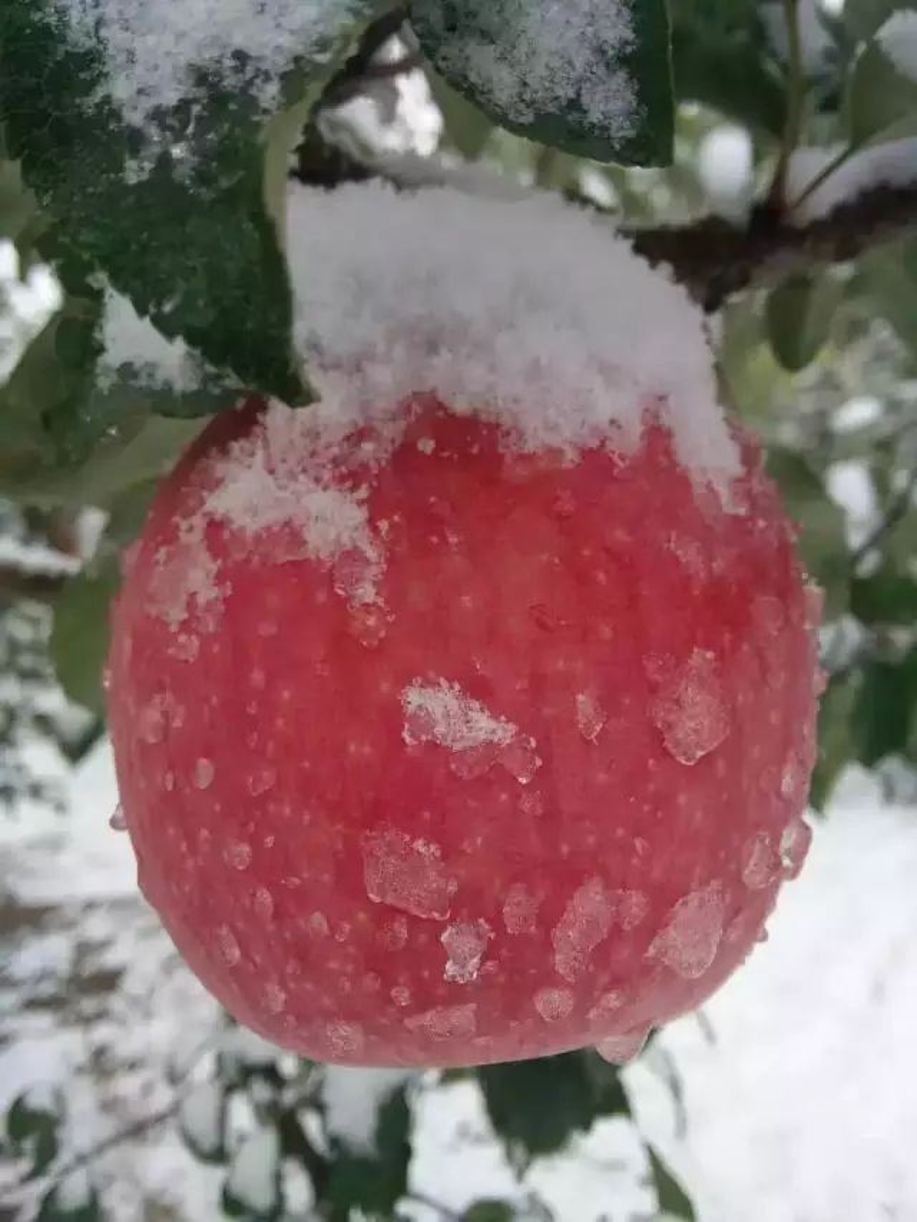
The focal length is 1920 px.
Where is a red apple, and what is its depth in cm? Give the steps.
Position in the image: (459, 734)
Endpoints: (115, 682), (803, 780)
Size in pixels = sqrt((803 - 115)^2 + (780 - 682)^2) = 695 px
Physical size: about 8.6 cm
Distance = focal length * physical size / size in pixels = 1920 * 8.6 / 695 = 23.8 cm
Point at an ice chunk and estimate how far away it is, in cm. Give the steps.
Position in the image: (692, 709)
Endpoints: (685, 762), (699, 649)
Size in pixels = sqrt((699 - 685)^2 + (762 - 649)^2) = 114 px
Physical size: about 1.4 cm
Distance = focal length * physical size / size in pixels = 1920 * 1.4 / 114 = 23.6 cm
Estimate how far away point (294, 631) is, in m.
0.23
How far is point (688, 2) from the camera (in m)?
0.27
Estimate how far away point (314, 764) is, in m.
0.23
